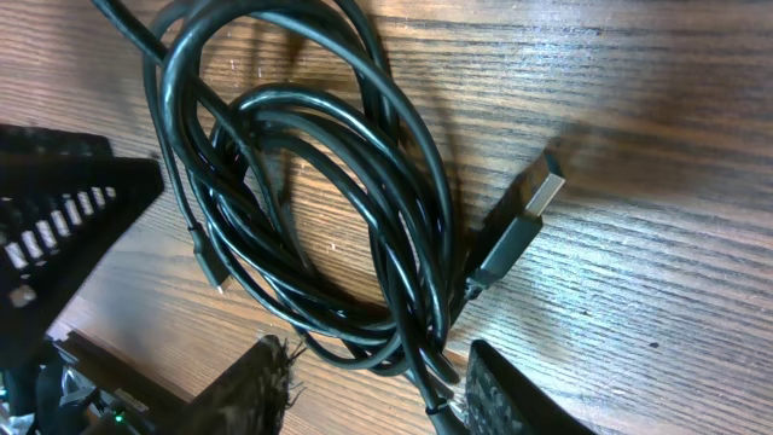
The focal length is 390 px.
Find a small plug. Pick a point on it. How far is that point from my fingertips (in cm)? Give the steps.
Where the fingertips would meet: at (382, 359), depth ~ 9.5 cm
Small plug: at (513, 219), depth ~ 9.8 cm
Forward = object depth - fingertip depth = 9.8 - 9.5 = 0.3 cm
Right of the fingertips ~ 3.3 cm
Down from the fingertips ~ -3.4 cm
Straight-line distance = sqrt(forward**2 + right**2 + down**2) = sqrt(0.3**2 + 3.3**2 + (-3.4)**2) = 4.7 cm
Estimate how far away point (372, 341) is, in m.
0.147
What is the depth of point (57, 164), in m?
0.128
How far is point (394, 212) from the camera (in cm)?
11.2
